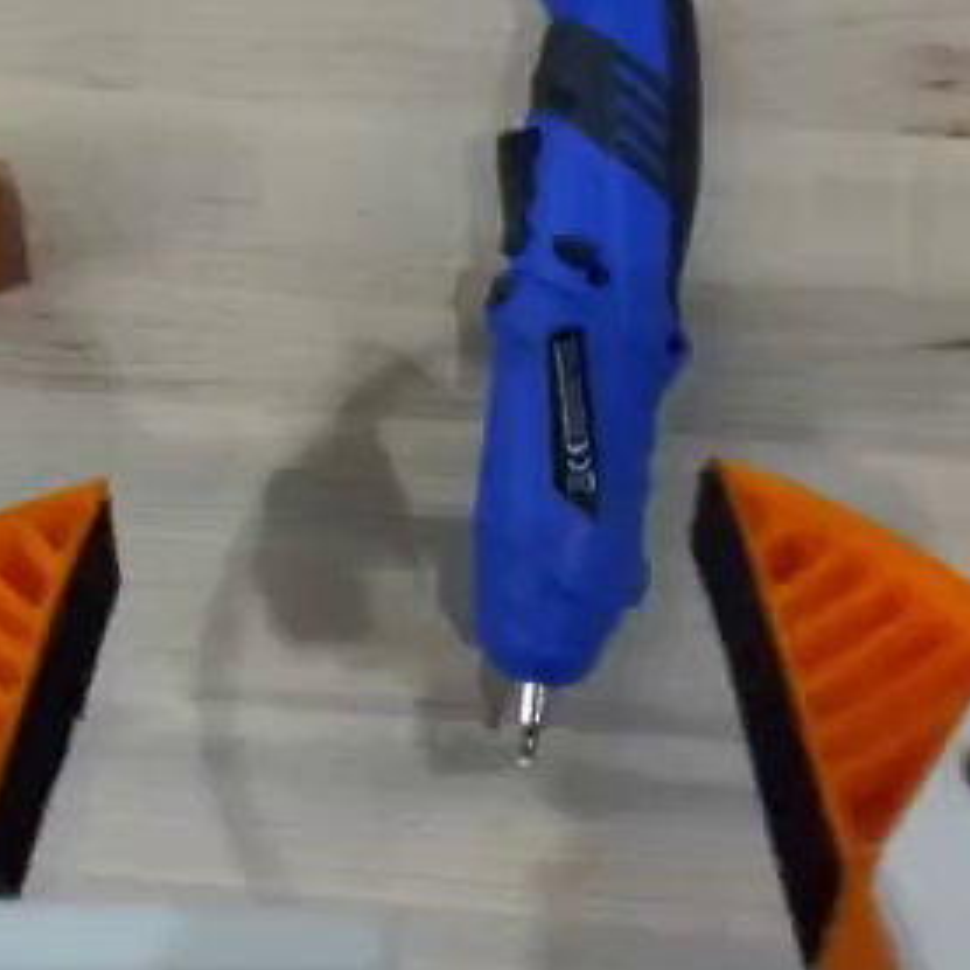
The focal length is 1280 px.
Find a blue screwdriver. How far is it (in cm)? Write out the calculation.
Position in the image: (604, 148)
Endpoints: (492, 342), (685, 354)
Size in pixels = sqrt((685 - 492)**2 + (354 - 342)**2) = 193 px
True size ~ 5.4 cm
Depth = focal length * true size / size in pixels = 1280 * 5.4 / 193 = 35.8 cm
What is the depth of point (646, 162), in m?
0.34
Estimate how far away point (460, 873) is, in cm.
38.5
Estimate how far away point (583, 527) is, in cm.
33.7
